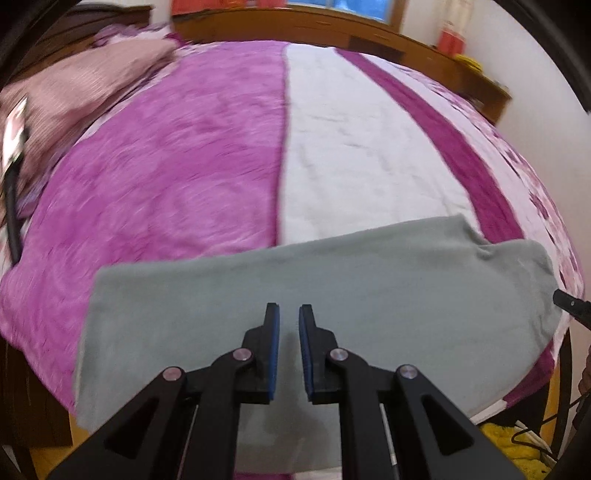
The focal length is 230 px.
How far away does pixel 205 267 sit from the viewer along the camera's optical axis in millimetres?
159

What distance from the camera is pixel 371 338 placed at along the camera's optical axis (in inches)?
5.72

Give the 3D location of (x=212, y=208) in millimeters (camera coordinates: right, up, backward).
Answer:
(-68, 41, -199)

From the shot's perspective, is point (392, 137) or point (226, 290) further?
point (392, 137)

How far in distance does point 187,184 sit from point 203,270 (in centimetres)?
10.9

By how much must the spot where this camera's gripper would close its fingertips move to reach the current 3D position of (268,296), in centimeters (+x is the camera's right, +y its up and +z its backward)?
(-1.2, 0.4, -2.3)

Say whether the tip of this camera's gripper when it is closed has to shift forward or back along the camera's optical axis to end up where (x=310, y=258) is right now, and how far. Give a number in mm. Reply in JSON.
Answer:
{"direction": "forward", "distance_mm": 41}

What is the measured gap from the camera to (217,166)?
234 millimetres

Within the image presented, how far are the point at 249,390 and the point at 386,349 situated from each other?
0.118 m

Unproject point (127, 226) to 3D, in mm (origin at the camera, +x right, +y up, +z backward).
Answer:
(-155, 25, -182)

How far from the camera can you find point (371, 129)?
32.4 cm

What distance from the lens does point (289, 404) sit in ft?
0.385

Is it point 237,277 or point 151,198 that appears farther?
point 151,198

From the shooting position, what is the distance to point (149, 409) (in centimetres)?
4.8

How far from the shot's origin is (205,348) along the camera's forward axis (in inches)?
5.18

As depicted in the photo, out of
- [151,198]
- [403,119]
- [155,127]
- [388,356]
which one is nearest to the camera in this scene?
[388,356]

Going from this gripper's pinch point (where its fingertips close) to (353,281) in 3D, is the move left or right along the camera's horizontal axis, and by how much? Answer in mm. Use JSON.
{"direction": "right", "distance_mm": 52}

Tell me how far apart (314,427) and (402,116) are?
540mm

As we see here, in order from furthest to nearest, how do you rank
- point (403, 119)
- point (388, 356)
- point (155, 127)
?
point (403, 119)
point (155, 127)
point (388, 356)

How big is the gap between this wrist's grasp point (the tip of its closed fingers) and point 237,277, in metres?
0.047

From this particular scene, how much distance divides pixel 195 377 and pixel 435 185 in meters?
0.340

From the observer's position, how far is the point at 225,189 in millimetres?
214

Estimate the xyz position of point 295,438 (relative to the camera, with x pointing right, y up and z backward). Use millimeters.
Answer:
(6, -115, -106)

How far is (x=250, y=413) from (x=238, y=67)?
74.6cm

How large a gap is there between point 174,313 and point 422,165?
0.363 m

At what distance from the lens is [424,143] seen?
1.069ft
